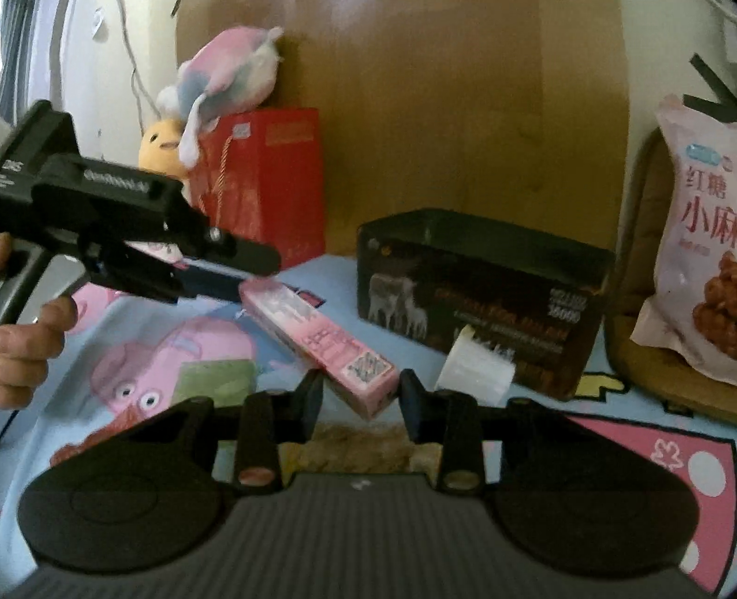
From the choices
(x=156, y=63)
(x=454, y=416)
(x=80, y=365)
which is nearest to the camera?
(x=454, y=416)

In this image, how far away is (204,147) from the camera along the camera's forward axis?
39.2cm

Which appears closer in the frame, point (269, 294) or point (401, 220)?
point (269, 294)

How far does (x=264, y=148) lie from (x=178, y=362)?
0.241 m

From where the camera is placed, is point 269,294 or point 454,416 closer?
point 454,416

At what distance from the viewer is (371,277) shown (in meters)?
0.291

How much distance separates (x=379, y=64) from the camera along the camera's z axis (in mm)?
342

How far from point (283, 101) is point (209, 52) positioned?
0.139 m

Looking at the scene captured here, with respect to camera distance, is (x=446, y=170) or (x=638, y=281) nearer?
(x=638, y=281)

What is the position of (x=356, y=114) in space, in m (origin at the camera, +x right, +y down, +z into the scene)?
(-0.014, -0.230, 0.389)

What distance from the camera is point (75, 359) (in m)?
0.246

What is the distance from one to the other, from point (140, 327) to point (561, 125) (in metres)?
0.468

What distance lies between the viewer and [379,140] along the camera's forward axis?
39.0 centimetres

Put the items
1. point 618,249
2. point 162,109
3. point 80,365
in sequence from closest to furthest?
point 80,365 → point 618,249 → point 162,109

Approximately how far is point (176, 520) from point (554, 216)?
38.5 centimetres

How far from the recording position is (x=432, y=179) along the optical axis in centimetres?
37.9

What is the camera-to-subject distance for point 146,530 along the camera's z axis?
36mm

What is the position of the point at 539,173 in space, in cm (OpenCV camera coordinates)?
(17.8, -12.9, 31.1)

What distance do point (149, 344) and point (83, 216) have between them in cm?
18.6

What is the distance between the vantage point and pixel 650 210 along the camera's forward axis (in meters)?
0.257

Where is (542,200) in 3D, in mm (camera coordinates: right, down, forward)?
(184, -104, 323)

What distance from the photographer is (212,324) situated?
30.8 cm

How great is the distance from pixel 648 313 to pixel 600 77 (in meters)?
0.229
